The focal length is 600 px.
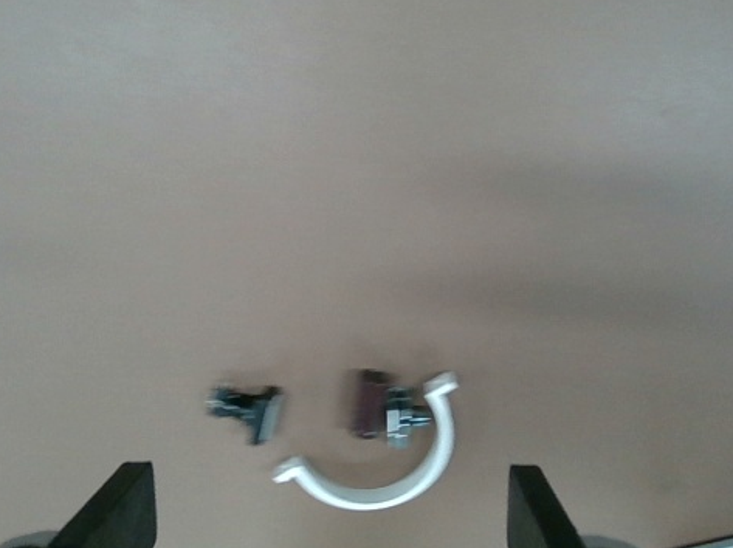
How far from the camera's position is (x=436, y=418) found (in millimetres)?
594

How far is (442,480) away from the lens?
614 millimetres

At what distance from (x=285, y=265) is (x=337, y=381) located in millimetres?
125

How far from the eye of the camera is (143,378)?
0.574 metres

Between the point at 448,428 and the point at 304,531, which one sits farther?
the point at 304,531

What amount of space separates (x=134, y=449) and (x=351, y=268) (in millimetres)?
285

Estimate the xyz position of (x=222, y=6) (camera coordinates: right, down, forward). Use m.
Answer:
(-0.117, -0.217, 0.485)

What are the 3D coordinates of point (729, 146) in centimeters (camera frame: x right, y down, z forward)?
(32.1, -11.3, 52.6)

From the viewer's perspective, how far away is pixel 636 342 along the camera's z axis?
0.576 meters

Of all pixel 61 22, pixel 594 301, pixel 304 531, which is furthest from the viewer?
pixel 304 531

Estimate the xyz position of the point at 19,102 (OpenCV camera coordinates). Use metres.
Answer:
(-0.292, -0.144, 0.502)

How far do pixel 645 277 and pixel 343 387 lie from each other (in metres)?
0.304

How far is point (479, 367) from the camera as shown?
58.0 cm

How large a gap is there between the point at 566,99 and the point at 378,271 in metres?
0.221

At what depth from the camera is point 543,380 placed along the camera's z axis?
58.5 centimetres

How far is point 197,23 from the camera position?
0.488 metres

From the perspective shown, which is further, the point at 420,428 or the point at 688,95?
the point at 420,428

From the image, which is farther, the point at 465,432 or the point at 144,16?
the point at 465,432

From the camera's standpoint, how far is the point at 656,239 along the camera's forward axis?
1.798 feet

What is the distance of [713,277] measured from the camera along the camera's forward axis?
0.560 m

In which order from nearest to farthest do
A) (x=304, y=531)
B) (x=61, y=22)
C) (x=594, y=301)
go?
(x=61, y=22) → (x=594, y=301) → (x=304, y=531)

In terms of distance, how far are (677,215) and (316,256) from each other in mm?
331

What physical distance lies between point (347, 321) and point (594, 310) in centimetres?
23.3
